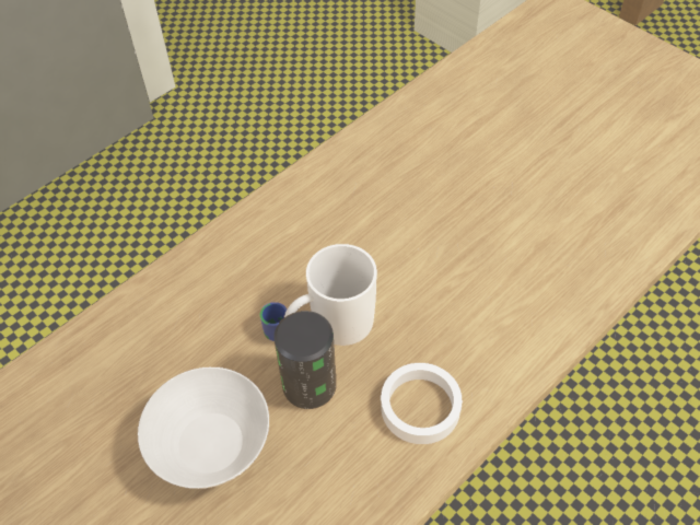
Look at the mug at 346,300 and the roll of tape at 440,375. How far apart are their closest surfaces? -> Approximately 69 mm.
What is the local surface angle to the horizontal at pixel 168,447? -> Approximately 46 degrees.
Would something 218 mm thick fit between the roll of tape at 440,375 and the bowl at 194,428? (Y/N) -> N.
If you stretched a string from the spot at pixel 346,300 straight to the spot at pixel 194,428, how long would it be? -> Approximately 234 mm.
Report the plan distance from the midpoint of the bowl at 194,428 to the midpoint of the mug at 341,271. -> Approximately 231 mm.
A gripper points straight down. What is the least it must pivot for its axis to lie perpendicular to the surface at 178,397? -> Approximately 54 degrees.
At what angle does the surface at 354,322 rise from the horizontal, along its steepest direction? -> Approximately 88 degrees.
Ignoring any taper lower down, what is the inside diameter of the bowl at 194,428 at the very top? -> Approximately 143 mm.
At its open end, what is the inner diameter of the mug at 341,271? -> Approximately 78 mm.
